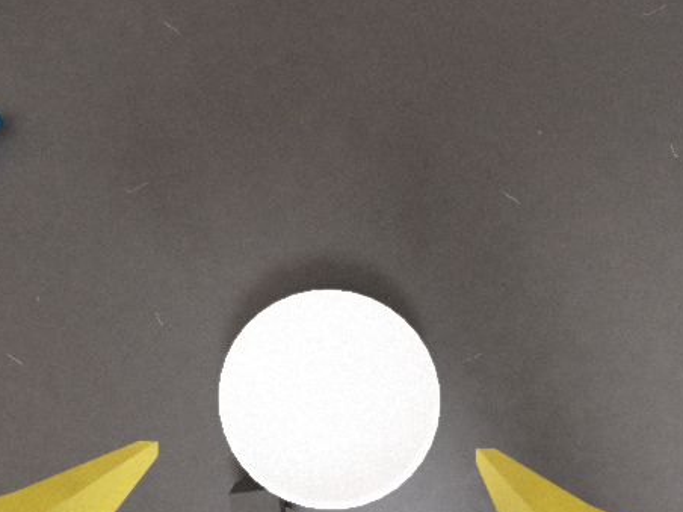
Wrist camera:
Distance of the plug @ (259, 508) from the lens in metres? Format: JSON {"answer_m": 0.179}
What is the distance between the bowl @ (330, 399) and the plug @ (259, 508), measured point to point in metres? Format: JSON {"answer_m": 0.054}
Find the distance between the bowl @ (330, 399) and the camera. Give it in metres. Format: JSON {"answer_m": 0.187}
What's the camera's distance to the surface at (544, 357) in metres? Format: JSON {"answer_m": 0.184}
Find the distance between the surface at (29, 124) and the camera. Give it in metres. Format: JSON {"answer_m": 0.198}
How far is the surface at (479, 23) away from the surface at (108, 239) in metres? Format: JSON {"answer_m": 0.196}
